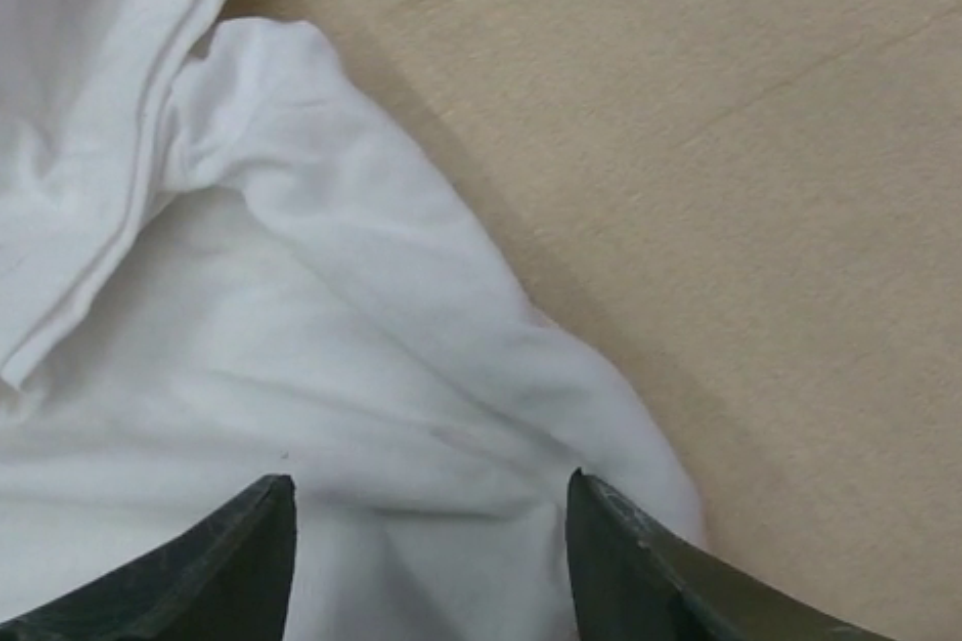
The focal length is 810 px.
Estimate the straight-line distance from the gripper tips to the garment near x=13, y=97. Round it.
0.12 meters

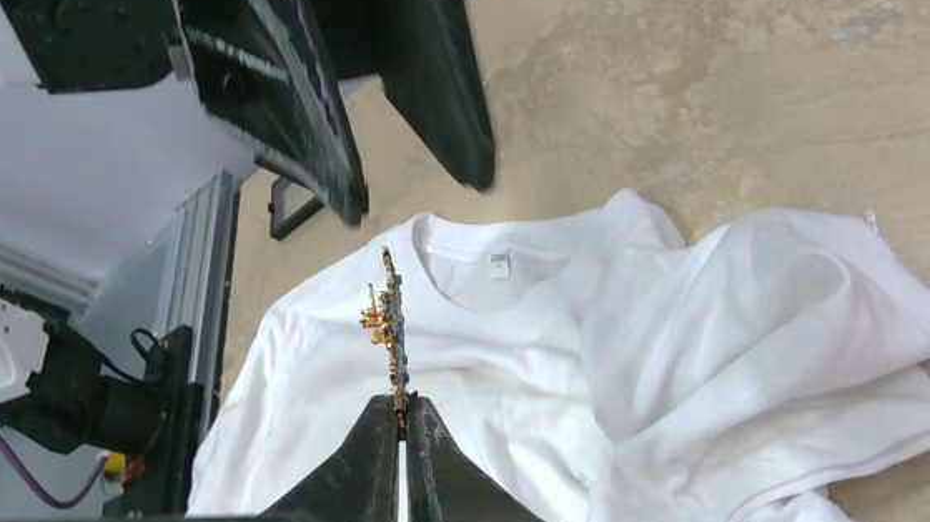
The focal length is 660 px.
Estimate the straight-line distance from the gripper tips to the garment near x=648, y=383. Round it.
0.15 meters

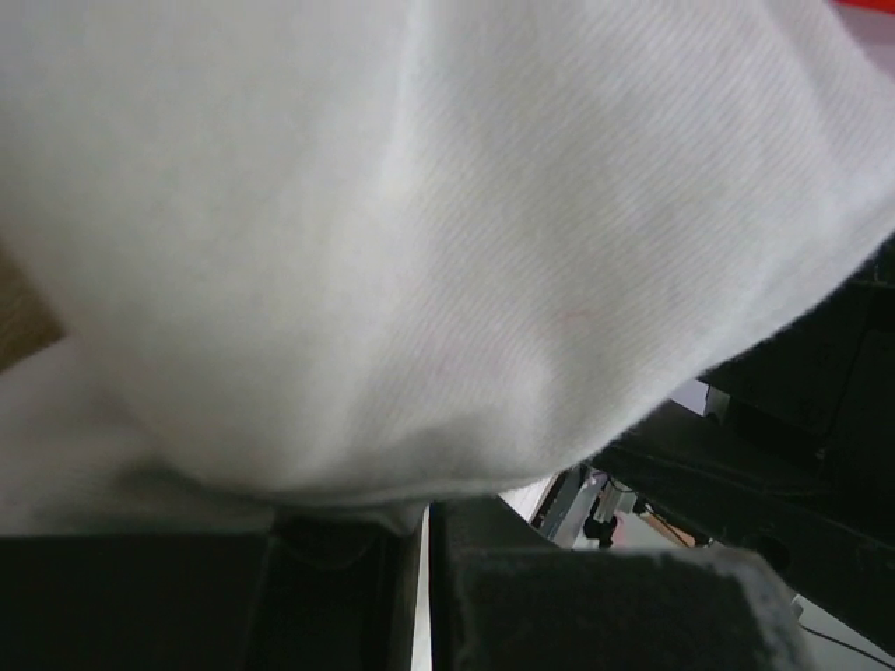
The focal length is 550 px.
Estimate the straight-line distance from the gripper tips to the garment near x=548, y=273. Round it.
0.09 meters

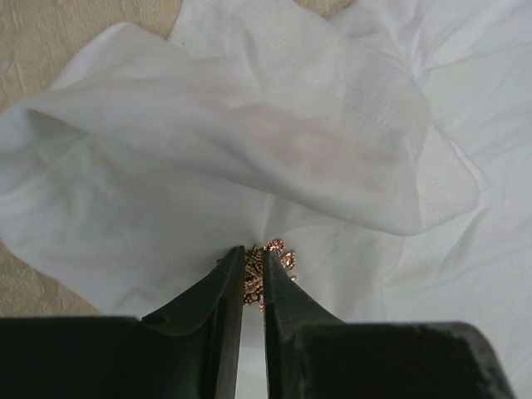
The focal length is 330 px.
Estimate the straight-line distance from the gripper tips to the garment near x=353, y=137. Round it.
0.07 meters

